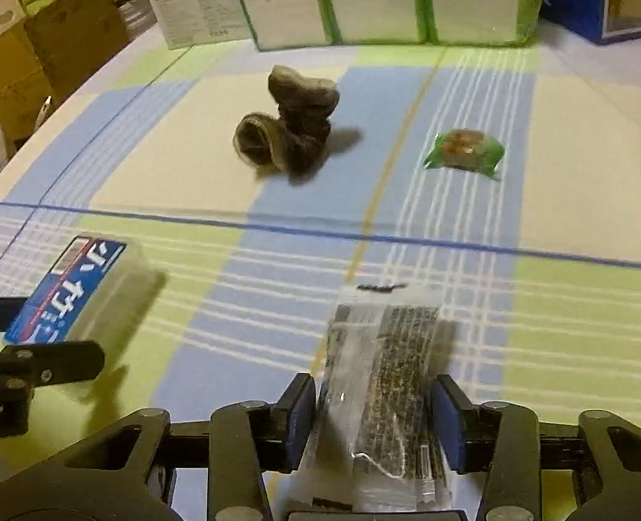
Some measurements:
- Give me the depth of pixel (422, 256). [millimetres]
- 212 millimetres.
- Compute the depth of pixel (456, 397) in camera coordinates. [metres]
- 0.107 metres.
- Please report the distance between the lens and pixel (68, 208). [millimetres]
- 321 millimetres.
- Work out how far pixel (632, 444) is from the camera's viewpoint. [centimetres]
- 6.8 centimetres.
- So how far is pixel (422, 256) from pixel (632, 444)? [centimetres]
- 14.8 centimetres.
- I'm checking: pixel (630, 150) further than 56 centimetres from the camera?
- No.
